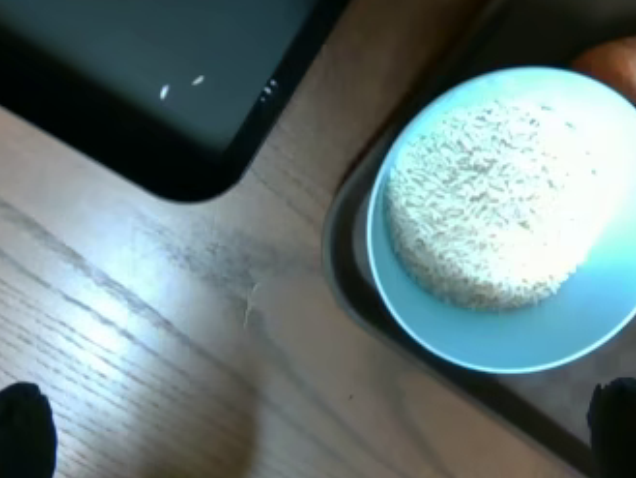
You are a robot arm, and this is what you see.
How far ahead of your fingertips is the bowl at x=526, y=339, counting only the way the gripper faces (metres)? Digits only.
0.139
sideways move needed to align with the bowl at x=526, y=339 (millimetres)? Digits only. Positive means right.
88
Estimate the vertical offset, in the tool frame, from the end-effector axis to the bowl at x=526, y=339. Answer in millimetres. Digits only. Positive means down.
99
